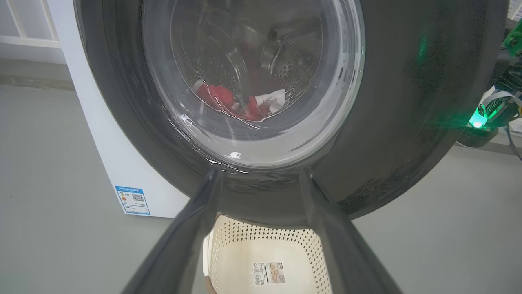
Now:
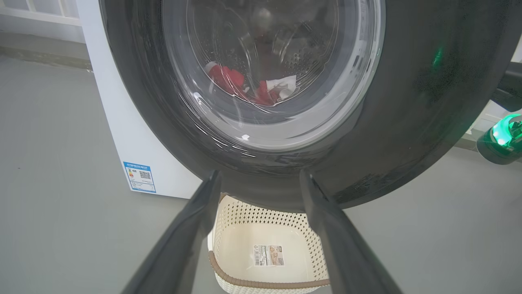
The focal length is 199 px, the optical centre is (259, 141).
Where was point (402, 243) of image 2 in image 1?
[406, 250]
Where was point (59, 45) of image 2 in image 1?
[50, 69]
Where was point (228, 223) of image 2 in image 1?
[225, 241]
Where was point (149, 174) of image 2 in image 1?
[142, 197]
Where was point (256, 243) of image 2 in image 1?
[255, 261]
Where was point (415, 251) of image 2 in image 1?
[420, 257]
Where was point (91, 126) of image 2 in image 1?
[84, 148]
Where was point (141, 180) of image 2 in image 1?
[134, 203]
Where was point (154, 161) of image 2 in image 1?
[146, 183]
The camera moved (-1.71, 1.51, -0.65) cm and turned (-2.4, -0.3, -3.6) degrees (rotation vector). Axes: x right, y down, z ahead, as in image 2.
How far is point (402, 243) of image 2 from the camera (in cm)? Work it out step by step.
Same point in image 1: (406, 250)
Lens distortion: too large to triangulate
Estimated depth ≈ 59.8 cm
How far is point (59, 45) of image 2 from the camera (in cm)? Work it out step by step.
Same point in image 1: (50, 69)
Lens distortion: too large to triangulate
Estimated depth ≈ 95.2 cm
